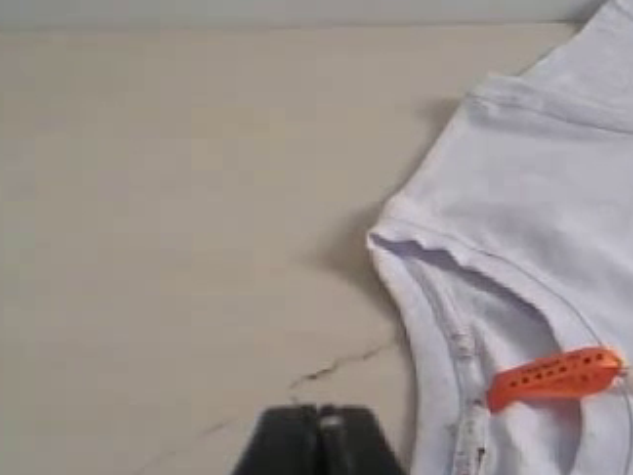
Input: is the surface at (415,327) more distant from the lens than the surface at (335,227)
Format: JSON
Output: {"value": false}
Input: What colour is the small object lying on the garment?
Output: Bright orange
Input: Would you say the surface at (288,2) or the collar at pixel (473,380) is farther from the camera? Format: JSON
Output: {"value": "surface at (288,2)"}
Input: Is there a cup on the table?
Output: No, there isn't.
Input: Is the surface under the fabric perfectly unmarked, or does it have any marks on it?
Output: It has dark, crack-like marks running across it.
